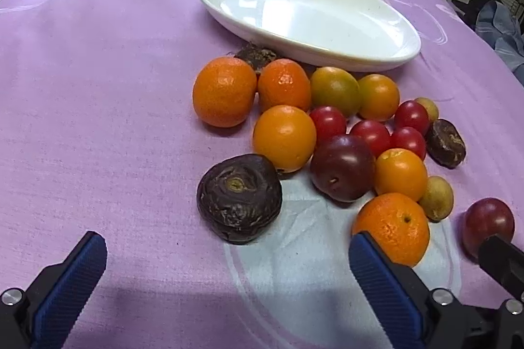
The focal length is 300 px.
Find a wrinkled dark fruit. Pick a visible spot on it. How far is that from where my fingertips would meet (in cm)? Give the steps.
Where the fingertips would meet: pixel (226, 230), depth ≈ 13.1 cm
Wrinkled dark fruit: pixel (240, 198), depth ≈ 14.2 cm
Ahead = object depth − fingertip depth = 14.2 − 13.1 = 1.1 cm
Right of the fingertips ≈ 0.7 cm
Down from the fingertips ≈ -1.3 cm
Distance = √(ahead² + right² + down²) = √(1.1² + 0.7² + (-1.3)²) = 1.8 cm
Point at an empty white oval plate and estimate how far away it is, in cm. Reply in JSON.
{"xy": [309, 16], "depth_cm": 32.0}
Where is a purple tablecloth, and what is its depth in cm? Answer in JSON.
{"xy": [63, 105], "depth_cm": 20.0}
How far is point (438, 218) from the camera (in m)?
0.15
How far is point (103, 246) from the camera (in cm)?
10.9
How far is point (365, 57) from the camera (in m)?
0.21
